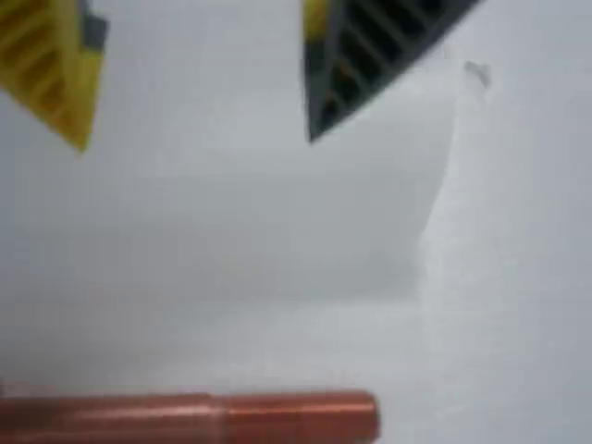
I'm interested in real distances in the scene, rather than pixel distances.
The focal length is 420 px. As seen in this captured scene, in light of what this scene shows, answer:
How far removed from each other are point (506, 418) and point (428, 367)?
0.151ft

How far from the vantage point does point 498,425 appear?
0.638 feet

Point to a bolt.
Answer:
(214, 417)

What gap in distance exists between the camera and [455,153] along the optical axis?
158 mm

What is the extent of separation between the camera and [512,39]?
0.474 ft

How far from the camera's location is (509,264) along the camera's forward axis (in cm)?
16.9

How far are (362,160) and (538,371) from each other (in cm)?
12.3

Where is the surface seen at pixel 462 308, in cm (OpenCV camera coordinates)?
(7.4, 3.8, 17.7)

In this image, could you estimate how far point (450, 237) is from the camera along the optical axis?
0.168 m

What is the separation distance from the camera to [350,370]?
0.622 ft

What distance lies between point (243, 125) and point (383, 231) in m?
0.069

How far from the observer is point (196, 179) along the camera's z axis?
6.59 inches

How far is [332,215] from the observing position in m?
0.168

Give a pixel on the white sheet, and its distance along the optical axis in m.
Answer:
(278, 232), 0.172 m

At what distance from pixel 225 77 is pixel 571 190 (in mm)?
136

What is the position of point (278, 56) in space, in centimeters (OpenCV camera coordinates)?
(-0.3, -5.8, 15.3)
